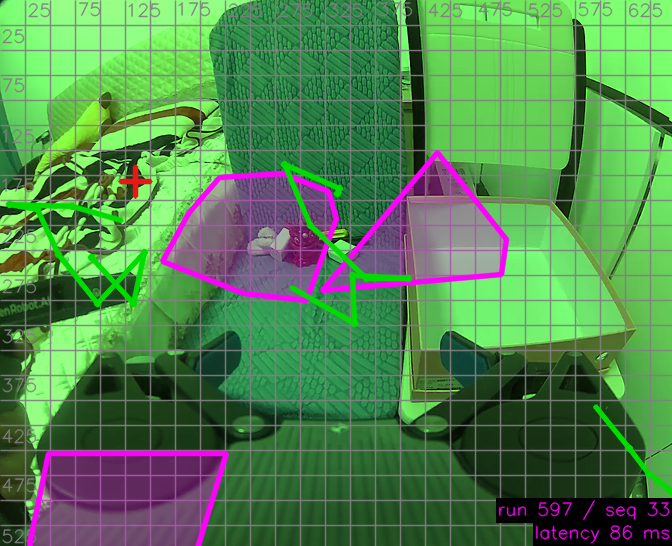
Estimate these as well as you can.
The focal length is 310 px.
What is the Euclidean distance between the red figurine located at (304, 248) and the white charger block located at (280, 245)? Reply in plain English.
roughly 5.1 centimetres
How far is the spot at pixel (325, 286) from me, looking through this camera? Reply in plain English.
It's 55.9 centimetres away.
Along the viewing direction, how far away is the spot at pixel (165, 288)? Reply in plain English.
44.7 centimetres, roughly.
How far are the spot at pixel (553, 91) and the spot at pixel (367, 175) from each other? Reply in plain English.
Approximately 38.8 centimetres.
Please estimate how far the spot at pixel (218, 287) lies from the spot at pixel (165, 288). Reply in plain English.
Somewhere around 14.1 centimetres.
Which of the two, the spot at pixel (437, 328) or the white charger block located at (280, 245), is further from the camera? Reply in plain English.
Farther: the white charger block located at (280, 245)
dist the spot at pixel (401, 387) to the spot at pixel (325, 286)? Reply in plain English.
I get 23.6 centimetres.
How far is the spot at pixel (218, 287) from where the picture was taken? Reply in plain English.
Close to 58.2 centimetres.
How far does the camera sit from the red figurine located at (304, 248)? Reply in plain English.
The camera is 57.7 centimetres from the red figurine located at (304, 248).
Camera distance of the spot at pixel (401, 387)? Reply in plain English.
Estimated at 39.5 centimetres.
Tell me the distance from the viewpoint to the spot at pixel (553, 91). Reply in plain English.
Approximately 38.9 centimetres.
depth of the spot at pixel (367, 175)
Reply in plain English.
Depth: 55.2 centimetres.
